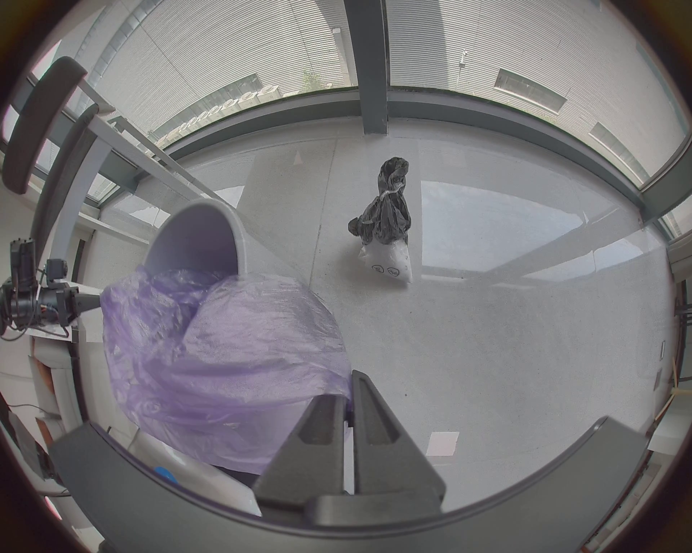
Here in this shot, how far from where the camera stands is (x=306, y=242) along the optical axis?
403mm

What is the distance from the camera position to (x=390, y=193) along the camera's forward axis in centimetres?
22.4

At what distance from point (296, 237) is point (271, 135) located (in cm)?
42.2

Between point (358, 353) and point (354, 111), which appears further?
point (354, 111)

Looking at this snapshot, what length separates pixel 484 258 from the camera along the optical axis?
1.073 feet

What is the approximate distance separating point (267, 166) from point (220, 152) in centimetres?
30.0

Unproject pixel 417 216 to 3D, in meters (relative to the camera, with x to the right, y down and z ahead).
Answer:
(0.156, -0.130, 0.370)

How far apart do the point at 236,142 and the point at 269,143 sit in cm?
17.9

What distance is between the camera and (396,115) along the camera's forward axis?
41.7cm

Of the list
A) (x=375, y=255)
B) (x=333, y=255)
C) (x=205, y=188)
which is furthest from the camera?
(x=205, y=188)

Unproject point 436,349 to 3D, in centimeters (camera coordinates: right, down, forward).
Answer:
(17.4, 13.6, 31.8)

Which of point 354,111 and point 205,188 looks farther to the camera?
point 205,188

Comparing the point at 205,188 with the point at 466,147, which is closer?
the point at 466,147

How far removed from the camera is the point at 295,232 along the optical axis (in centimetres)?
41.1

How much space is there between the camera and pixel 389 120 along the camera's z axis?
431 mm

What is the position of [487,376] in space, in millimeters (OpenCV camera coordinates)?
(283, 195, 286)

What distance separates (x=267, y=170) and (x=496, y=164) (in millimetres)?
625

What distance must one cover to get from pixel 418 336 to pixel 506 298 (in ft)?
0.67

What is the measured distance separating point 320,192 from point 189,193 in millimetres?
304

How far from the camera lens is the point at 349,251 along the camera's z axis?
0.38 m

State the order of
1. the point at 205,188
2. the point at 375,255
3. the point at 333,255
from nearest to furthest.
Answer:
the point at 375,255
the point at 333,255
the point at 205,188

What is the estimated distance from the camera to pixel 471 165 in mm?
363

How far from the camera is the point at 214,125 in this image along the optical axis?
520 mm
